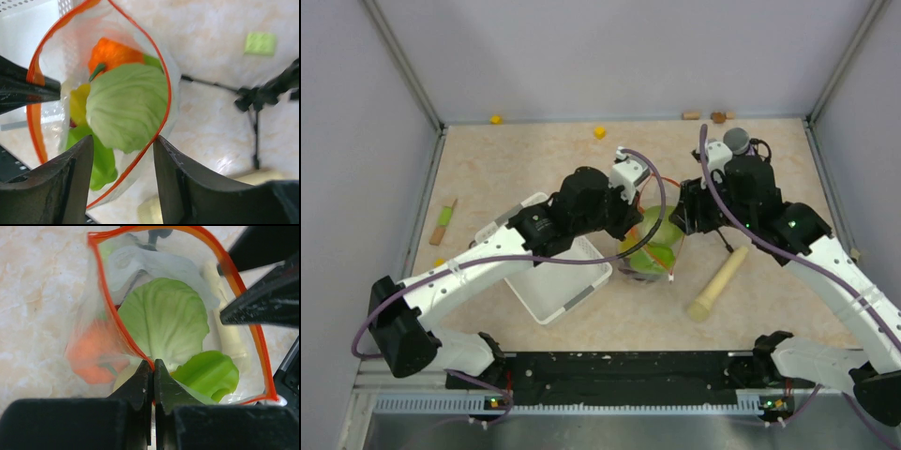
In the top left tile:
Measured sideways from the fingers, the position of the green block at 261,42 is 22 cm right.
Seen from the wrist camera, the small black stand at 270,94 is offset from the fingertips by 15 cm right.
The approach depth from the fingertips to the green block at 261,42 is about 22 cm.
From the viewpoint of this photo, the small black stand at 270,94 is 21 cm away.
